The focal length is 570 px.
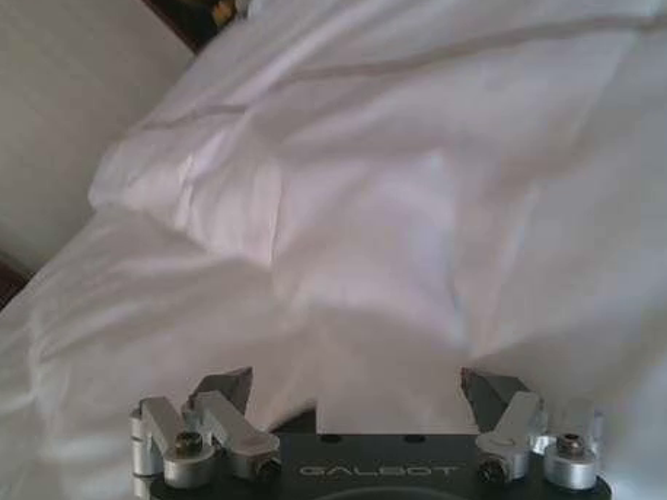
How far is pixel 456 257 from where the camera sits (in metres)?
0.23

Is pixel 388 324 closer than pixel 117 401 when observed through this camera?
Yes

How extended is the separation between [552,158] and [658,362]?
9.3 cm

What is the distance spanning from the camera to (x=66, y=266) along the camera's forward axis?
1112mm

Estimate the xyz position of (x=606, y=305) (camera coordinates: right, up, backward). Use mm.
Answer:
(84, -17, -175)

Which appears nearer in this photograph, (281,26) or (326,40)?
(326,40)

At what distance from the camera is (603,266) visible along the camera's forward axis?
0.594 feet

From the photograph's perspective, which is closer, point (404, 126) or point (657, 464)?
point (657, 464)

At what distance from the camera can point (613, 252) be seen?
0.18m

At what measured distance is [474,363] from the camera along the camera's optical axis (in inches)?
8.26

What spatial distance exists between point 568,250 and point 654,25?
9.9 centimetres

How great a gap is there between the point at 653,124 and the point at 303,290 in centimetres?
19.4

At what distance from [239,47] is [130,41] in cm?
264.4

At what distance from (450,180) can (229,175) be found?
270 mm

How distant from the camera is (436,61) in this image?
326 millimetres

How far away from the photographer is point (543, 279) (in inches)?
7.74

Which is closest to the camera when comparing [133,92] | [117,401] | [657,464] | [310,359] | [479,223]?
[657,464]

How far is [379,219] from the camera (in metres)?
0.28

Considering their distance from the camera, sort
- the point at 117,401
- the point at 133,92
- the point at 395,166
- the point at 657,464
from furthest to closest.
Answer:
the point at 133,92
the point at 117,401
the point at 395,166
the point at 657,464

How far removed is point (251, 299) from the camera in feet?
1.55

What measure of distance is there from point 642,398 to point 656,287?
0.03 metres

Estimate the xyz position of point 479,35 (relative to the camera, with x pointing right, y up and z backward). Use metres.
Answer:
(0.080, 0.118, -0.313)

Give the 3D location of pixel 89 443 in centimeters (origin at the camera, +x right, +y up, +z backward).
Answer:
(-21.4, -17.0, -49.6)
